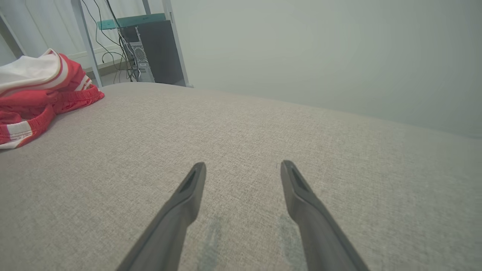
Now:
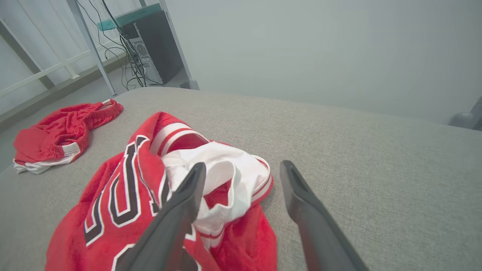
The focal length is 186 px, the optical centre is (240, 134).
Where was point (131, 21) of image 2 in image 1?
[133, 25]
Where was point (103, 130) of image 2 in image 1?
[72, 115]
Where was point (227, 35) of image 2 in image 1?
[232, 41]
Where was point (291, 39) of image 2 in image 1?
[300, 47]
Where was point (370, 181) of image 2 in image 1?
[438, 194]
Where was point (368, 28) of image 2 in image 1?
[385, 39]
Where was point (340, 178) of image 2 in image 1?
[394, 189]
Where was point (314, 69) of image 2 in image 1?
[322, 81]
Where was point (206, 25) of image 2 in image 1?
[211, 28]
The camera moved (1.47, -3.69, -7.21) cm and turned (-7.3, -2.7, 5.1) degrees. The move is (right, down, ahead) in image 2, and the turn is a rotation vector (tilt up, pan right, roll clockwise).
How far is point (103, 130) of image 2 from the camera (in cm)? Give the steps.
Match in image 1: (72, 115)
Lens distortion: too large to triangulate
Depth by eye ≈ 38.3 cm
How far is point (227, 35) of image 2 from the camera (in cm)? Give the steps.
Match in image 1: (232, 41)
Lens distortion: small
With the camera's turn undone = (232, 41) rotated by (7.3, 2.7, -5.1) degrees = (231, 10)
Shift in y = 10 - 35 = -25 px
Pixels from centre = 10 - 134 = -124 px
Depth = (focal length · move down - pixels from centre · move ahead) / shift = (186 · (-3.69) - (-124) · (-7.21)) / (-25) = (-686.34 - 894.04) / (-25) = -1580.38 / (-25) = 63.2 cm
